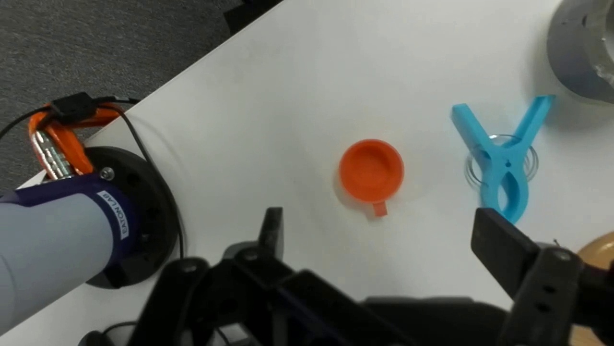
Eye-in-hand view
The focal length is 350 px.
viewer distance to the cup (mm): 344
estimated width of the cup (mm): 61
